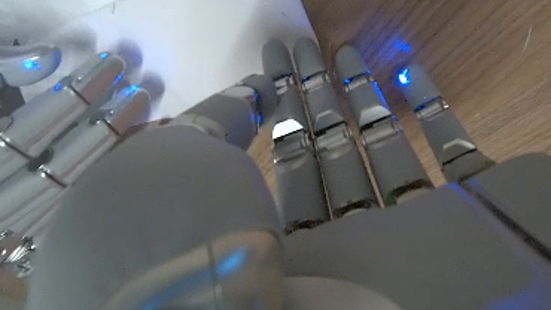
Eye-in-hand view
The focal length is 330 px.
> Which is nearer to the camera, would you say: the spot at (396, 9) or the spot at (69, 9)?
The spot at (396, 9), by the look of it.
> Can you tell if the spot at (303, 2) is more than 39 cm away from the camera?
no
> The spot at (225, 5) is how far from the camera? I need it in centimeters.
About 16.7 cm.
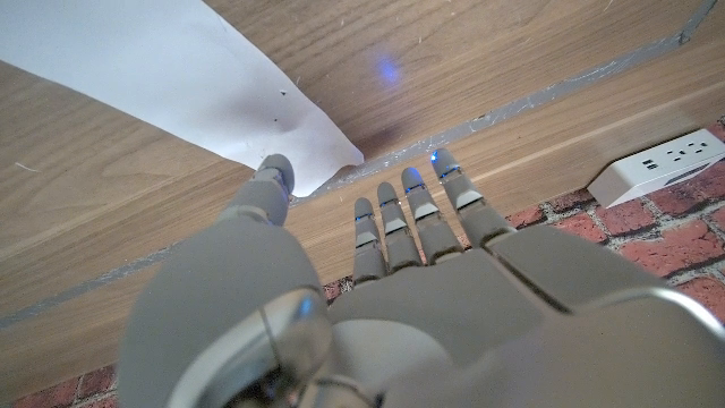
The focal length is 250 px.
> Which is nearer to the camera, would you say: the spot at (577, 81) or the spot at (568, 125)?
The spot at (577, 81), by the look of it.
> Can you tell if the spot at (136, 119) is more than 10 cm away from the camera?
yes
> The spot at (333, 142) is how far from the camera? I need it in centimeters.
About 21.1 cm.
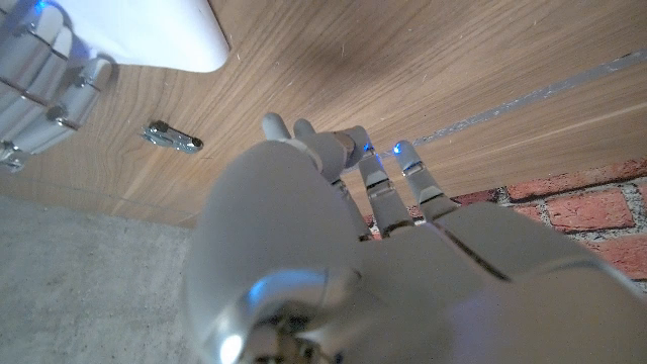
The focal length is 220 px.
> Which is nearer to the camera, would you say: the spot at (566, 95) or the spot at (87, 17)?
The spot at (87, 17), by the look of it.
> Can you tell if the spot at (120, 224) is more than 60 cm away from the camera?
yes
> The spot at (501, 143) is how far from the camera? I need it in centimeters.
About 32.8 cm.
